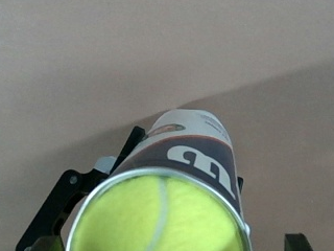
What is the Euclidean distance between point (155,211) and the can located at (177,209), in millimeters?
Approximately 8mm

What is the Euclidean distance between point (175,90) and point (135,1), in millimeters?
Approximately 84mm

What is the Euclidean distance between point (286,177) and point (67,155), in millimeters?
Approximately 205mm

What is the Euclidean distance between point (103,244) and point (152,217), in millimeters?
Approximately 21mm

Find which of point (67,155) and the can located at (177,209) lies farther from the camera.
Point (67,155)

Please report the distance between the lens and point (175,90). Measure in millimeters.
Approximately 358mm

